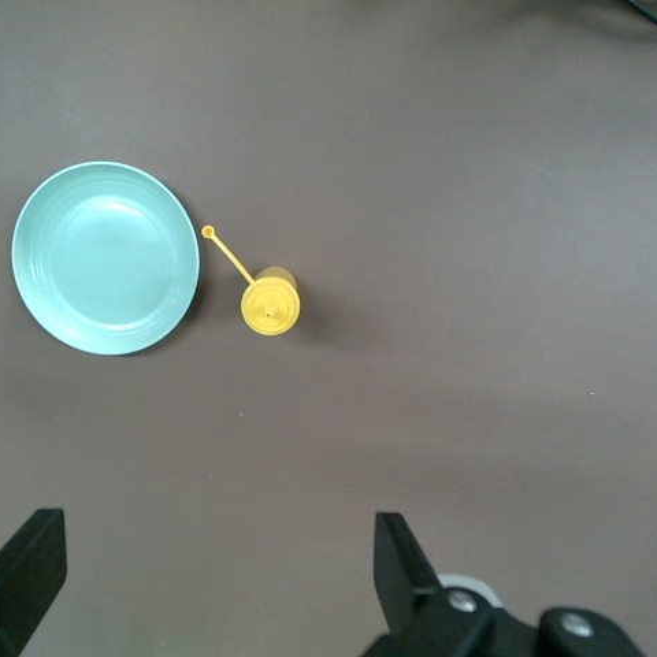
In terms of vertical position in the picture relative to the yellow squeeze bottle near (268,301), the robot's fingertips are further down.
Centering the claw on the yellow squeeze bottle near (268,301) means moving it 2.1 cm right and 5.3 cm up.
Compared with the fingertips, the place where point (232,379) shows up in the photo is higher.
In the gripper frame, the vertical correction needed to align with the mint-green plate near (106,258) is 9.0 cm up.
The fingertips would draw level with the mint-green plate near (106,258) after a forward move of 41.5 cm.
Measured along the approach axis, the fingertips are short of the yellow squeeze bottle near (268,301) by 26.5 cm.
